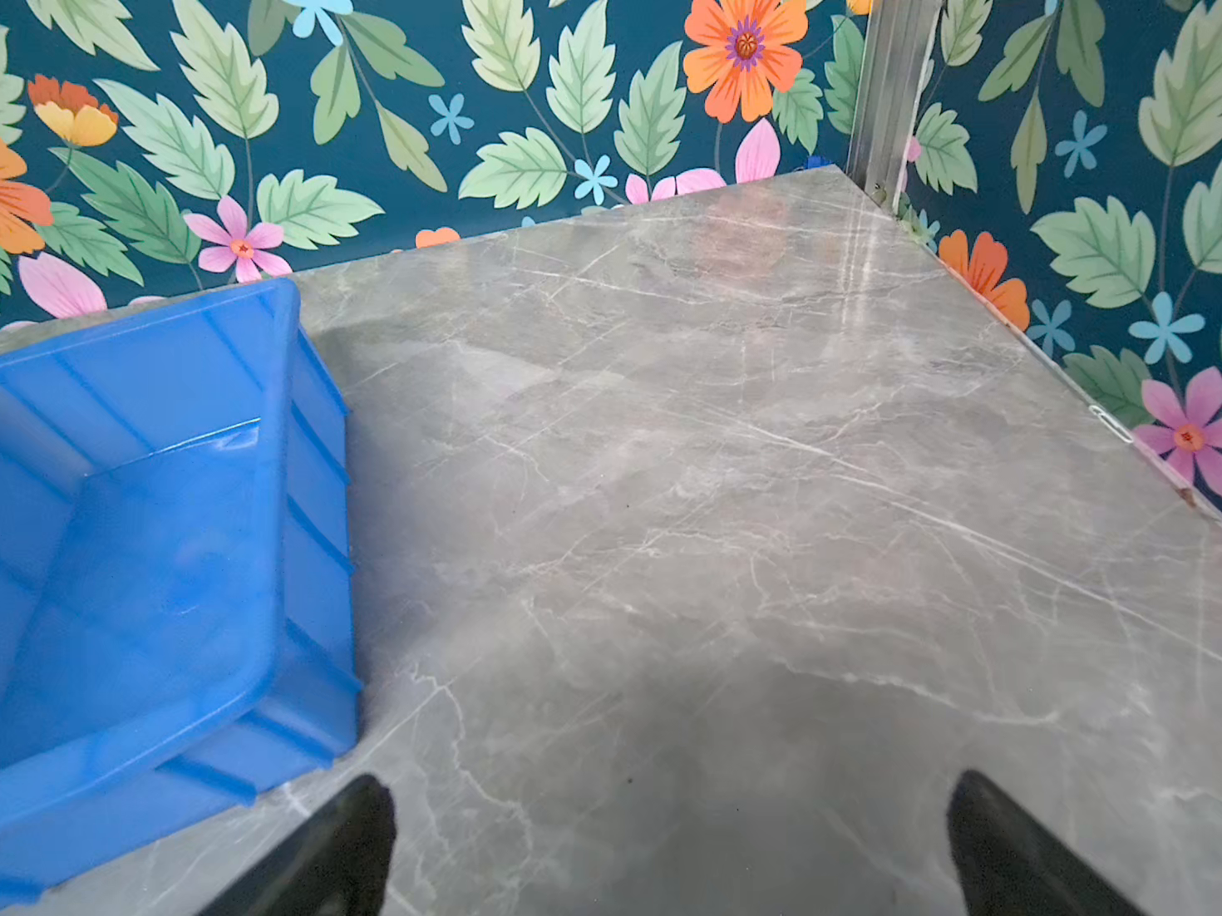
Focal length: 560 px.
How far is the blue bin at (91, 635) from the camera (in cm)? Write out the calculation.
Actual span ≈ 19.4 cm
Opposite edges: (70, 334), (97, 864)
Apparent span = sqrt((97 - 70)^2 + (864 - 334)^2) = 531 px
Depth = focal length * actual span / apparent span = 560 * 19.4 / 531 = 20.5 cm
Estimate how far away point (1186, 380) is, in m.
0.25
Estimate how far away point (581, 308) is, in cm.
33.0
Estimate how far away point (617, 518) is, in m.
0.23
